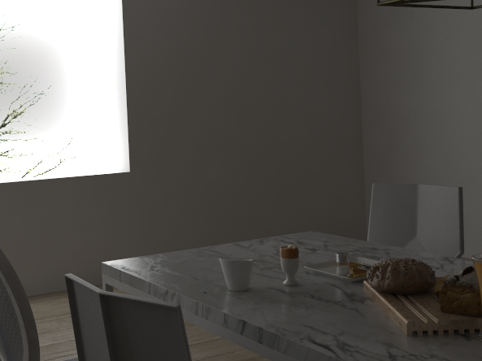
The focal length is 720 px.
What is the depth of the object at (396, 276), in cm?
171.5
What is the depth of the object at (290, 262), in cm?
192.7
